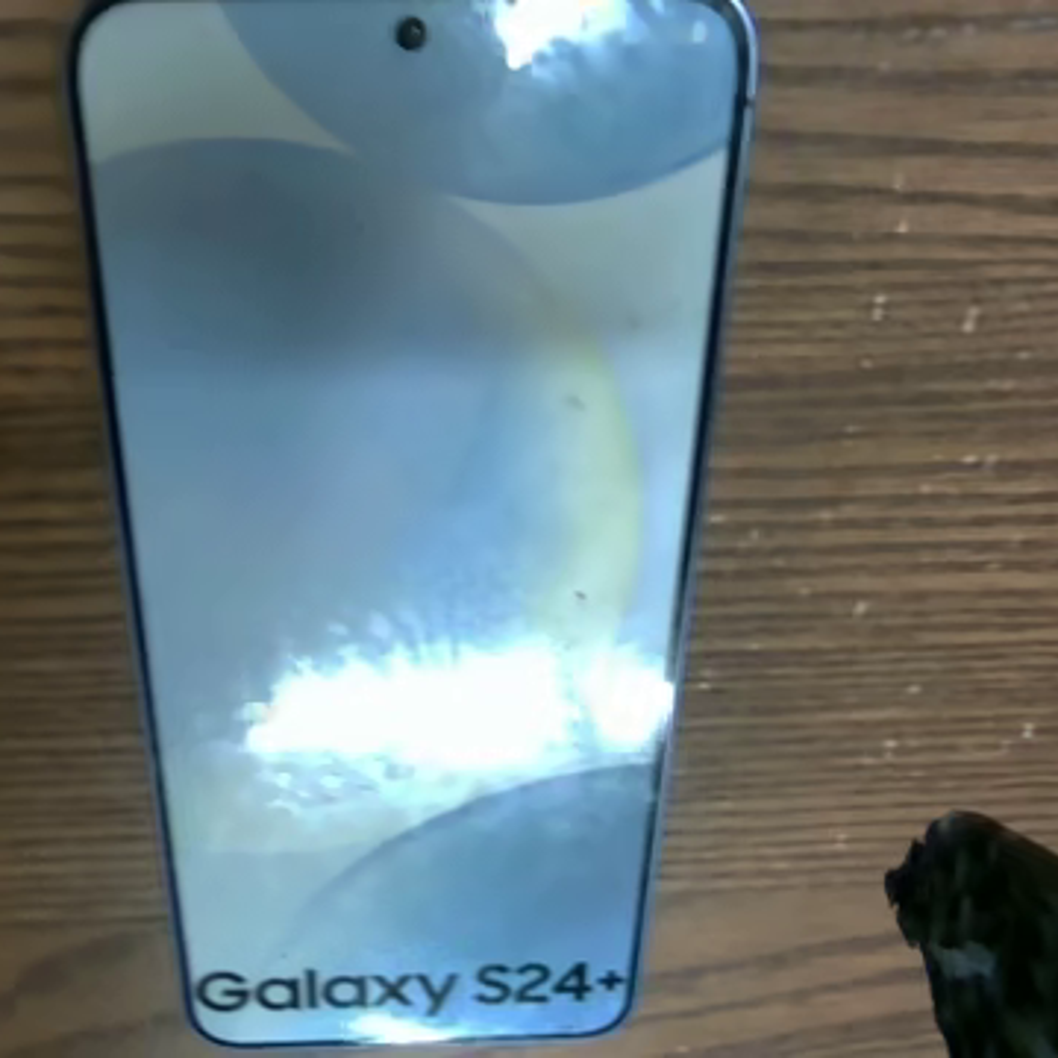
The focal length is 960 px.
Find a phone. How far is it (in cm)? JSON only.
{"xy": [412, 186], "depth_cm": 10.9}
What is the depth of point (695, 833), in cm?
15.6
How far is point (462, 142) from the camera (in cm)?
10.7
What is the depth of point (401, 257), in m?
0.112
